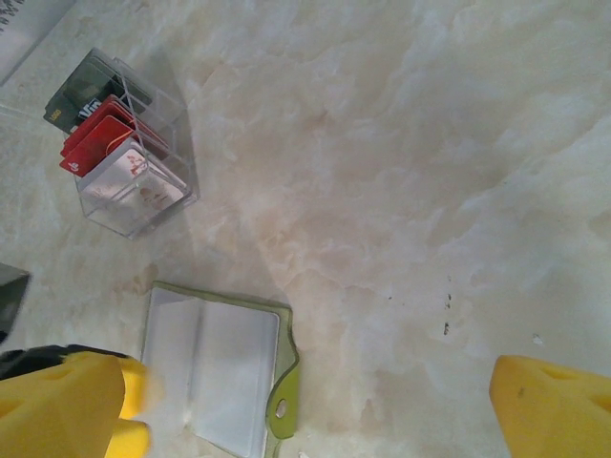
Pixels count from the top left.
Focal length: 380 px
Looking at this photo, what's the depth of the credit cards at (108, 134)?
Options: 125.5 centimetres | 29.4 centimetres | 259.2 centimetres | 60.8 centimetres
29.4 centimetres
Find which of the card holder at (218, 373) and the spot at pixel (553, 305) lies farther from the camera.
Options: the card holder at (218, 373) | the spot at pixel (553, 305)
the card holder at (218, 373)
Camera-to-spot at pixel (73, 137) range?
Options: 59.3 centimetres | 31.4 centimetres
31.4 centimetres
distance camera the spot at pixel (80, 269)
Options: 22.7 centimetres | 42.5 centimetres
42.5 centimetres
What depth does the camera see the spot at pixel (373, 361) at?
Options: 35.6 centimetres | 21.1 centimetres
21.1 centimetres
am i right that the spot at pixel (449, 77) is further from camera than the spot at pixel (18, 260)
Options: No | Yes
No
